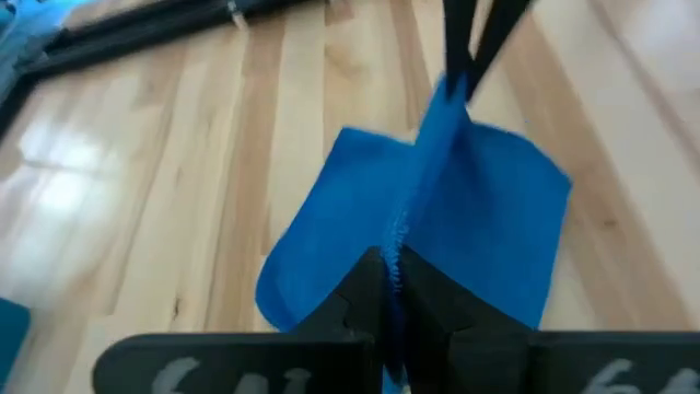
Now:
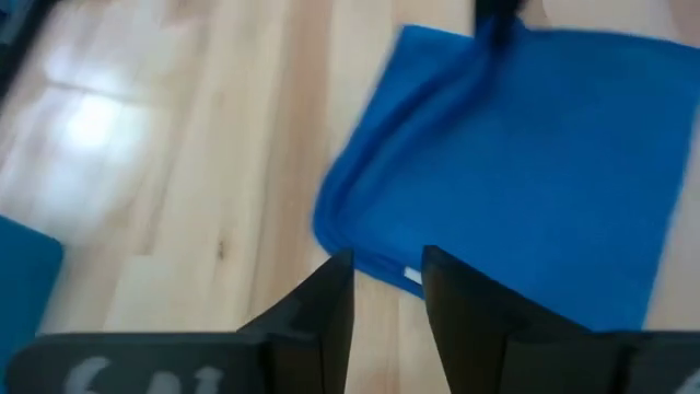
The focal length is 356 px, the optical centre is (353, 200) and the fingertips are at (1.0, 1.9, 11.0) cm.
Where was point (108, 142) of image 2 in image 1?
[78, 215]
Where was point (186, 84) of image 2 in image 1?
[150, 163]
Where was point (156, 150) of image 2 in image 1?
[121, 222]
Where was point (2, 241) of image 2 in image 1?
out of view
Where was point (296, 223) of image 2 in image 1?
[240, 291]
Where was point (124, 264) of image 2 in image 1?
[88, 323]
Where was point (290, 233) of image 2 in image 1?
[235, 298]
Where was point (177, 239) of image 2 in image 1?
[138, 300]
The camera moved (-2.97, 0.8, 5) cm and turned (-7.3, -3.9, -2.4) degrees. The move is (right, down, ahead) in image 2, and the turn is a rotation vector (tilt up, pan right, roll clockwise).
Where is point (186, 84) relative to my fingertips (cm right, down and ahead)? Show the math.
Same point in image 1: (150, 163)
Lens distortion: small
Corrected for the turn = (150, 163) rotated by (7.3, 3.9, 2.4) degrees = (179, 111)
Shift in y = 111 − 84 = 27 px
Pixels from centre = 111 − 200 = -89 px
Depth = (focal length × move down − pixels from centre × move ahead) / shift = (356 × 0.8 − (-89) × 5) / 27 = (284.8 − (-445)) / 27 = 729.8 / 27 = 27.0 cm
Right of the camera ≈ -12.8 cm
Down from the camera ≈ -8.9 cm
From the fingertips = (right, down, depth) − fingertips = (-12.8, -8.9, 27.0) − (1.0, 1.9, 11.0) = (-13.8, -10.8, 16.0) cm
If I closed now, would that point be between the fingertips? no
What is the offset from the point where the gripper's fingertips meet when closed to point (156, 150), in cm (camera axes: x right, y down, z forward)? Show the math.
Same point in image 1: (121, 222)
Lens distortion: small
Corrected for the turn = (121, 222) rotated by (7.3, 3.9, 2.4) degrees = (154, 168)
Shift in y = 168 − 150 = 18 px
Pixels from centre = 168 − 200 = -32 px
Depth = (focal length × move down − pixels from centre × move ahead) / shift = (356 × 0.8 − (-32) × 5) / 18 = (284.8 − (-160)) / 18 = 444.8 / 18 = 24.7 cm
Right of the camera = (x − centre x) × depth / focal length = (156 − 353) × 24.7 / 356 = -13.7 cm
Down from the camera = (y − centre y) × depth / focal length = (150 − 200) × 24.7 / 356 = -3.5 cm
From the fingertips = (right, down, depth) − fingertips = (-13.7, -3.5, 24.7) − (1.0, 1.9, 11.0) = (-14.7, -5.4, 13.7) cm
If I closed now, would that point be between the fingertips? no
